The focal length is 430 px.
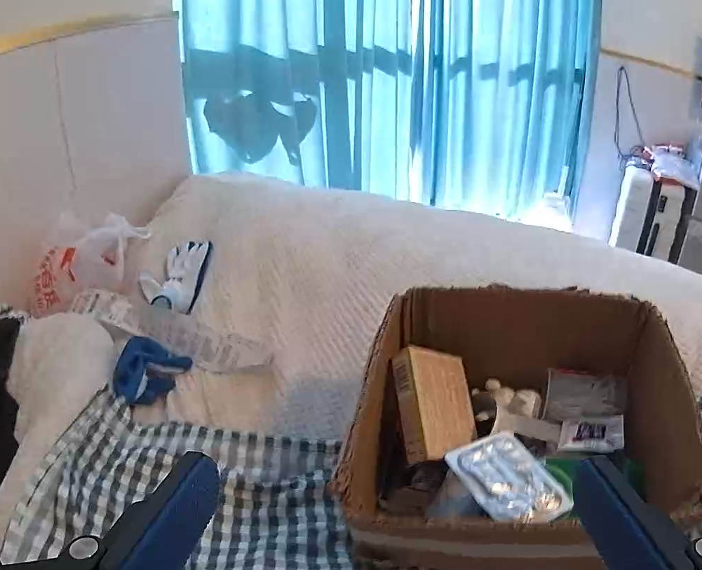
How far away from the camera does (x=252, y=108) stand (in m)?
1.167

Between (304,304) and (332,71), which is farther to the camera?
(332,71)

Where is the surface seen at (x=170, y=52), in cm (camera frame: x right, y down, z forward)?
(-42.8, -54.9, 84.0)

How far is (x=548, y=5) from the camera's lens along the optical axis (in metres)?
1.646

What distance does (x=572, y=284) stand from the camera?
0.577 metres

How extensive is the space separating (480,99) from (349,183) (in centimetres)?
95.5

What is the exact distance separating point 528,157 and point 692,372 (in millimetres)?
1928

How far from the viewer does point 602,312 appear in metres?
0.361

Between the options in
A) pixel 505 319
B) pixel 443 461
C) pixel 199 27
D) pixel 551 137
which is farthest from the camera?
pixel 551 137

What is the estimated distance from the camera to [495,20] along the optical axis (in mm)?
1792

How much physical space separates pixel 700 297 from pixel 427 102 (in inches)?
72.78

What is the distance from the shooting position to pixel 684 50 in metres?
1.332

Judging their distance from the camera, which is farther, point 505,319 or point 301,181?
point 301,181

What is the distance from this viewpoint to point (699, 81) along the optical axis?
53.25 inches

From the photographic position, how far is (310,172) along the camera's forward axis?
141.5cm

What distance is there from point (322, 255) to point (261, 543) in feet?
1.409

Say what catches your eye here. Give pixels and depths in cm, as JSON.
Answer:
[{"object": "blue cloth", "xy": [141, 370], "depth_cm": 47.8}, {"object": "tan carton", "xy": [437, 400], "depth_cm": 35.5}, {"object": "white bedspread", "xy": [342, 275], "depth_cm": 62.3}, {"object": "plastic bag", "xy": [67, 271], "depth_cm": 58.8}, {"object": "silver blister pack", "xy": [506, 474], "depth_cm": 28.9}, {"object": "white sachet", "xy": [591, 432], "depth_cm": 33.7}]

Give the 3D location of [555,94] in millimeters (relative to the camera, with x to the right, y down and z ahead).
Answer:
(1003, -1008, 1868)
